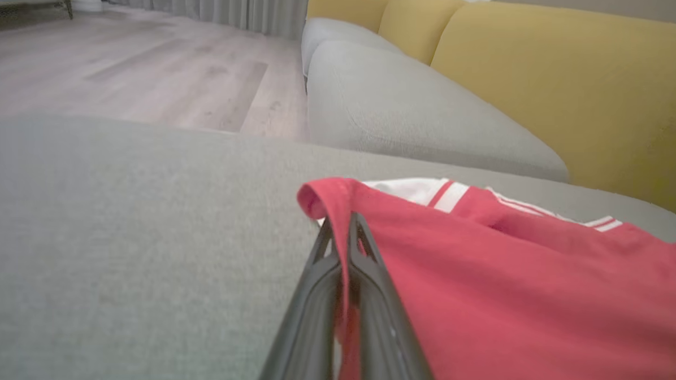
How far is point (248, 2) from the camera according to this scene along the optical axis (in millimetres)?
2965

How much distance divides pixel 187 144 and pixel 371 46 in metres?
1.273

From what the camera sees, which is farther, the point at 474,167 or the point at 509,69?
the point at 509,69

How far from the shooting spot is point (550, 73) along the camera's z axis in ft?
2.493

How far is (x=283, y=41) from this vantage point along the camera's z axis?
2.976 metres

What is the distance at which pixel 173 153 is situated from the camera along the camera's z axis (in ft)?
0.827

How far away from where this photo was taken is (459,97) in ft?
2.629

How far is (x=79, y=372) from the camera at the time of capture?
105mm

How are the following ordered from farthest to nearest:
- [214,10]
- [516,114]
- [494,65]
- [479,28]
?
[214,10], [479,28], [494,65], [516,114]

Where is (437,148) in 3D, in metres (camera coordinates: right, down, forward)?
(0.189, -0.078, 0.525)

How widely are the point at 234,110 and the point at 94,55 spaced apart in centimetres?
92.2

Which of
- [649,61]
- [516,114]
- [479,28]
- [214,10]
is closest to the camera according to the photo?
[649,61]

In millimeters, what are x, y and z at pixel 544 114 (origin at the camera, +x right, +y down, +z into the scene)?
(581, -214, 760)

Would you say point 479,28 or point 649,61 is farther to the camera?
point 479,28

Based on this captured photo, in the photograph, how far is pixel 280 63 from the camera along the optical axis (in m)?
2.148

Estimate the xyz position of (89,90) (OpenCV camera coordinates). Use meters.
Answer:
(-1.019, -0.408, 1.122)

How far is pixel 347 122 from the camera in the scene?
1.854ft

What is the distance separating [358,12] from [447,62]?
55.90 inches

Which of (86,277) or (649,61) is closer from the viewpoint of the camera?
(86,277)

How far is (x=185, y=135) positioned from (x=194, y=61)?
1.774 metres

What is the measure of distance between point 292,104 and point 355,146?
1.080 m

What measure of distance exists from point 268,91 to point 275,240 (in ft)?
5.152

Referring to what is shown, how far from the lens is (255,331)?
13.2cm
